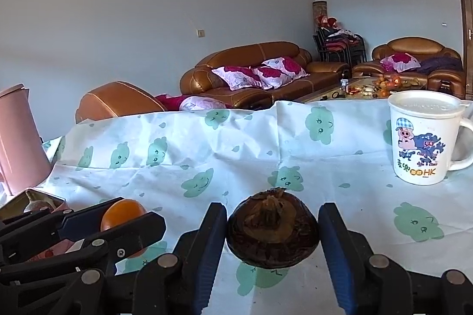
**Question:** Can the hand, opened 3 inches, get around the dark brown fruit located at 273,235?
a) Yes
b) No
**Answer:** a) Yes

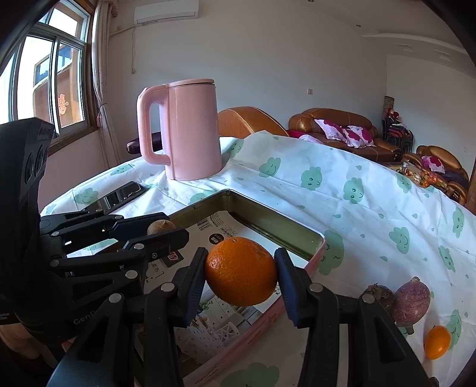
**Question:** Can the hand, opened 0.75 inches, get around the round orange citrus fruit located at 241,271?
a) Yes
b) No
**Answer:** b) No

